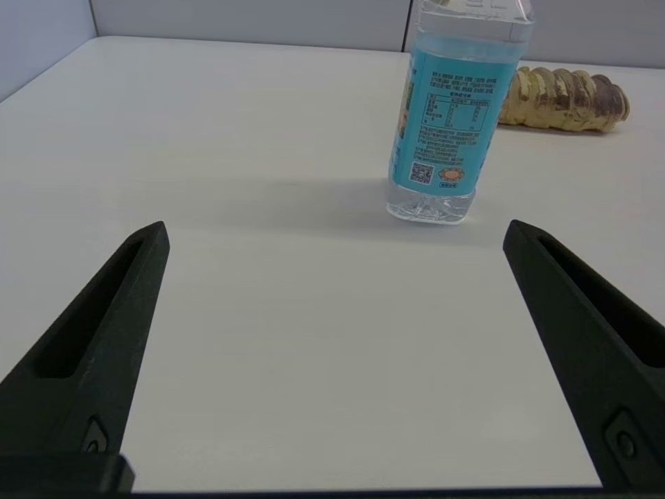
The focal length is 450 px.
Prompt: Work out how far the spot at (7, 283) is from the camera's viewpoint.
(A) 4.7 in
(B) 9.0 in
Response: (B)

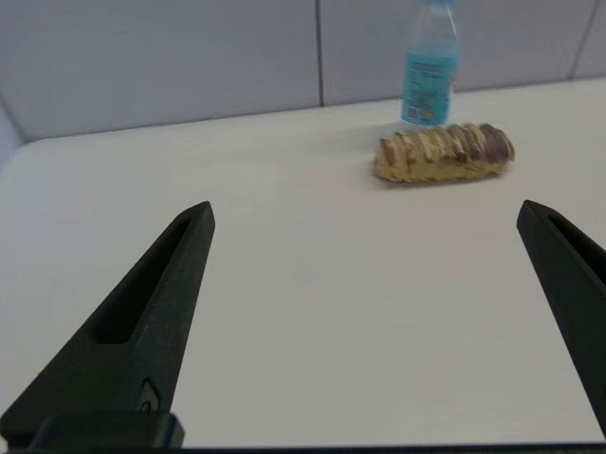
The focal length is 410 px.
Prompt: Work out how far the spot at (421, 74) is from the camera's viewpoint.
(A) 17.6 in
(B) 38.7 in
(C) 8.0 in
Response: (A)

